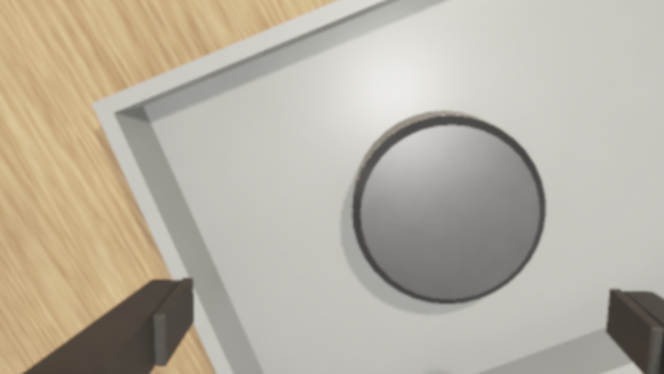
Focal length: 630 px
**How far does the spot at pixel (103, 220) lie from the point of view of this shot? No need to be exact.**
320 millimeters

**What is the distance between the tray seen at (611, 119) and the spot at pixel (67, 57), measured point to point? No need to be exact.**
262 millimeters

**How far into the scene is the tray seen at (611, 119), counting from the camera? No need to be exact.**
293 millimeters

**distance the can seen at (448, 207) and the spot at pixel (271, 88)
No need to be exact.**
101 millimeters

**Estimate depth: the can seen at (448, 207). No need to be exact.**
270 millimeters

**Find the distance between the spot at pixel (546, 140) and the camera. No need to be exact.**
297 millimeters

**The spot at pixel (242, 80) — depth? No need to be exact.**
299 millimeters

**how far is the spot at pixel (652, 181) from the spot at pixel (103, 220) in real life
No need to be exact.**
271 millimeters

